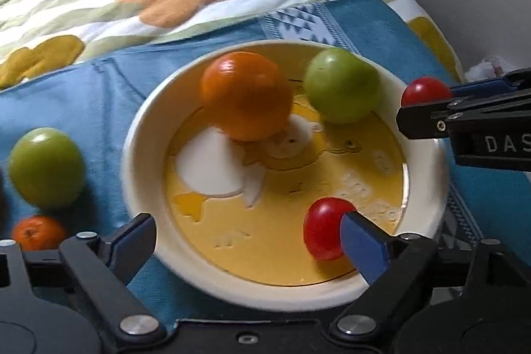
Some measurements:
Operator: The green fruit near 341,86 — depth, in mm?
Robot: roughly 234 mm
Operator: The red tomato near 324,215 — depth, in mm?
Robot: roughly 192 mm
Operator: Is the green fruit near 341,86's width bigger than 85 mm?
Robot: no
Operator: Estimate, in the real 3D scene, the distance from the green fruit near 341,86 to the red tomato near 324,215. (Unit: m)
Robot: roughly 0.088 m
